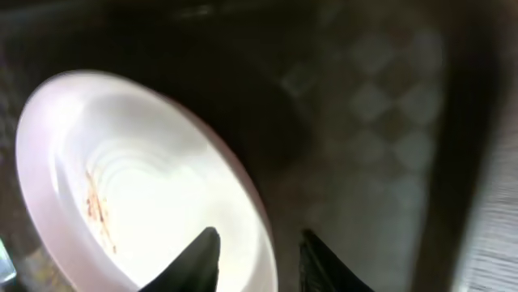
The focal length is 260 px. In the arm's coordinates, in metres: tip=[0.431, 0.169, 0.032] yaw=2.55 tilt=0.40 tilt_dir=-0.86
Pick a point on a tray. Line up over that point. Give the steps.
Tray: pixel (372, 130)
Spot straight below the gripper: (286, 192)
Gap right in the image ≈ 0.034 m
Gap up in the image ≈ 0.035 m
Image right, in the arm's axes = (cos(yaw), sin(yaw)) = (cos(2.55), sin(2.55)) = (-0.830, 0.558)
Image up, in the arm's axes = (-sin(yaw), cos(yaw)) = (-0.558, -0.830)
Move = gap right × image right + gap up × image up = 0.034 × (-0.830, 0.558) + 0.035 × (-0.558, -0.830) = (-0.048, -0.010) m
Target = tip + move = (0.431, 0.169) + (-0.048, -0.010) = (0.383, 0.159) m
Length of the move = √((-0.048)² + (-0.010)²) = 0.049 m
Lined up already (within 0.02 m)? 0.049 ≥ 0.02, so no
